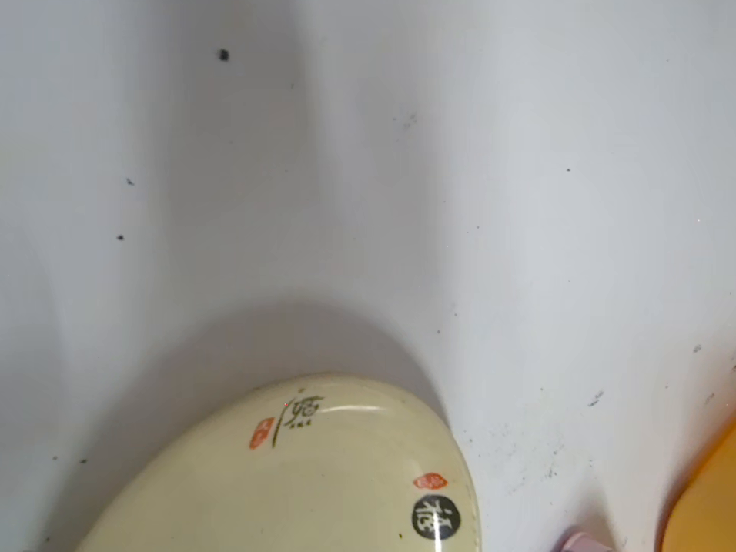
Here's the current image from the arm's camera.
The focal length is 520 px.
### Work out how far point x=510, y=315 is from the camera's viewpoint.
Approx. 222 mm

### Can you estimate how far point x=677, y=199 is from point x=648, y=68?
Approx. 70 mm

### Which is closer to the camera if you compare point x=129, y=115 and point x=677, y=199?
Point x=129, y=115

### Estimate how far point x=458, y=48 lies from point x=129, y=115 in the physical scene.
Approx. 120 mm

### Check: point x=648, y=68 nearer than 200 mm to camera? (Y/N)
N

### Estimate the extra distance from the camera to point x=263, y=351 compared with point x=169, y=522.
Approx. 22 mm

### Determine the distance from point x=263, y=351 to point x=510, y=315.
Approx. 114 mm

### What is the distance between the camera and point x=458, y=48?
Approx. 191 mm

